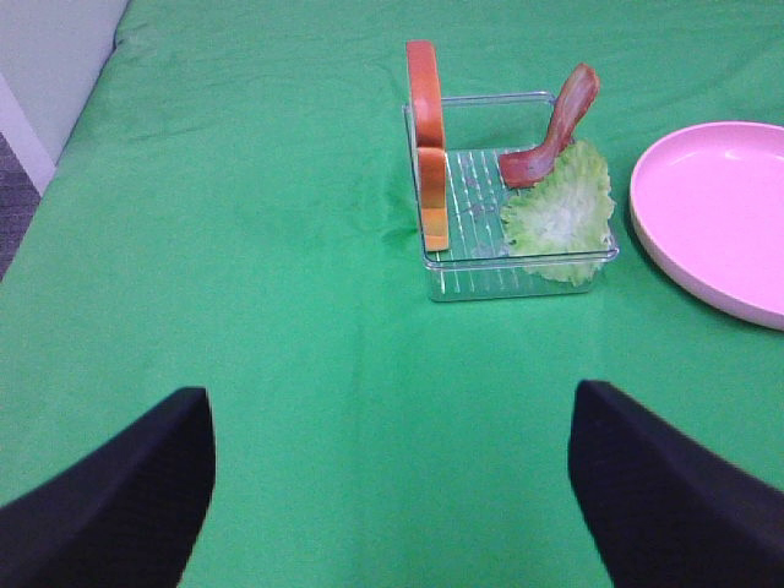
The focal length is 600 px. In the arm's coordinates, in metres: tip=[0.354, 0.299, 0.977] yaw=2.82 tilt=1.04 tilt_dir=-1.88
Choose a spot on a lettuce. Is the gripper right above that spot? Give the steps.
Lettuce: at (557, 211)
Spot straight below the gripper: below the image
Gap right in the image ≈ 0.135 m
Gap up in the image ≈ 0.287 m
Image right, in the arm's axes = (cos(yaw), sin(yaw)) = (cos(2.82), sin(2.82)) = (-0.949, 0.316)
Image up, in the arm's axes = (-sin(yaw), cos(yaw)) = (-0.316, -0.949)
Move = gap right × image right + gap up × image up = 0.135 × (-0.949, 0.316) + 0.287 × (-0.316, -0.949) = (-0.219, -0.230) m
Goal = tip + move = (0.354, 0.299) + (-0.219, -0.230) = (0.135, 0.069) m
Distance to move = √((-0.219)² + (-0.230)²) = 0.318 m
Lined up (within 0.02 m)? 0.318 ≥ 0.02, so no
